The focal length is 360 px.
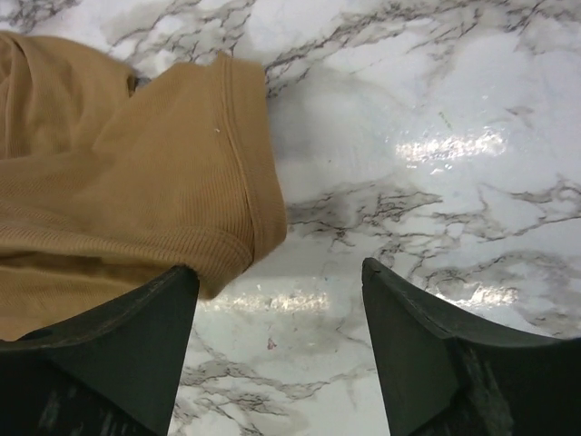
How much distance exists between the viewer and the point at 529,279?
0.214 m

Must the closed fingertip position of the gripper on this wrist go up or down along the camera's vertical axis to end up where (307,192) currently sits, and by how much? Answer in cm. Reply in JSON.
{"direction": "up", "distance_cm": 3.8}

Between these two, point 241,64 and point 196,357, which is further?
point 196,357

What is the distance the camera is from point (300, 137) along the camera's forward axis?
237mm

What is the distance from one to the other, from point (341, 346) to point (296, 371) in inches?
1.55

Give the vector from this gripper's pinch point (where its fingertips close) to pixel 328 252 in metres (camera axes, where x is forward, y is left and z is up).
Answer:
(0.089, -0.030, -0.002)

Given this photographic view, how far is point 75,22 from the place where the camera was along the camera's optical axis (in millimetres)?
277

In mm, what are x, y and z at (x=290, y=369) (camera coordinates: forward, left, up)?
(255, 2, -107)

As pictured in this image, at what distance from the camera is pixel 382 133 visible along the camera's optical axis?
22.7 cm

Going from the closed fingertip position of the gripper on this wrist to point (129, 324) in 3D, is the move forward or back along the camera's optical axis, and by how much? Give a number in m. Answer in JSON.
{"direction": "back", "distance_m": 0.062}

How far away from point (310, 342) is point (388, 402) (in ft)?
0.462

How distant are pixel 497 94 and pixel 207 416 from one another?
30.3cm

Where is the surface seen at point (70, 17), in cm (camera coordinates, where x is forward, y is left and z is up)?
(27.7, 17.5, 15.9)

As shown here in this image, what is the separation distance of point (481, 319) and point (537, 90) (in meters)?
0.186

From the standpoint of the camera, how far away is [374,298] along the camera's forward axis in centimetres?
12.6

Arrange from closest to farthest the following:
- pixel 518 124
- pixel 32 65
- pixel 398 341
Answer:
pixel 398 341, pixel 518 124, pixel 32 65

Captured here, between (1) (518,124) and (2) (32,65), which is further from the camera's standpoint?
(2) (32,65)

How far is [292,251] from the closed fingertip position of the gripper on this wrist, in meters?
0.095

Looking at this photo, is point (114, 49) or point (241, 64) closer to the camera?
point (241, 64)

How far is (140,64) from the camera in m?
0.263

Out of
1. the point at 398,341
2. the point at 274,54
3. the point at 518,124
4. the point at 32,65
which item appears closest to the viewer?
the point at 398,341

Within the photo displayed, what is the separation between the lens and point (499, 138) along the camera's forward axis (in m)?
0.212

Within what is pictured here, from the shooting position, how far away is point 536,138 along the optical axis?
0.682ft

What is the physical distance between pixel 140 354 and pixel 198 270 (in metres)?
0.057

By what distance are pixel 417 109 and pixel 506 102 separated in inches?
2.00

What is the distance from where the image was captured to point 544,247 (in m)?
0.211

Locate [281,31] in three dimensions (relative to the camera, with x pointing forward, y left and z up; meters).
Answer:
(0.237, 0.007, 0.126)
